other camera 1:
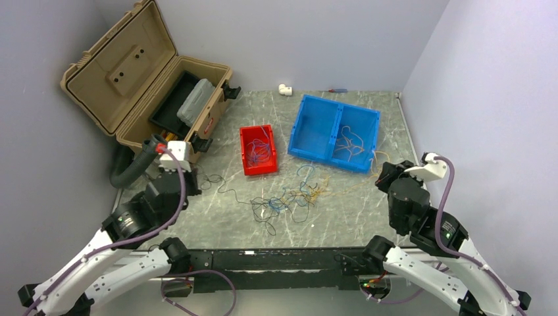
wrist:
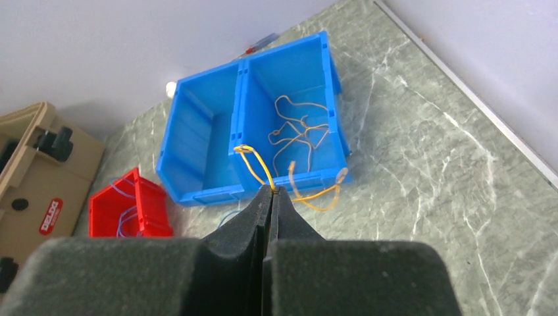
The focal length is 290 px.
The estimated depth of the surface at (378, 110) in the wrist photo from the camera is 19 inches.
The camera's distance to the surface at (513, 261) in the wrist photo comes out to 13 inches.
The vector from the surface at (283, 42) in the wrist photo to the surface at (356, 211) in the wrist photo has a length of 18 inches.
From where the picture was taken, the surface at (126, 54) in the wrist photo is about 25 inches away.
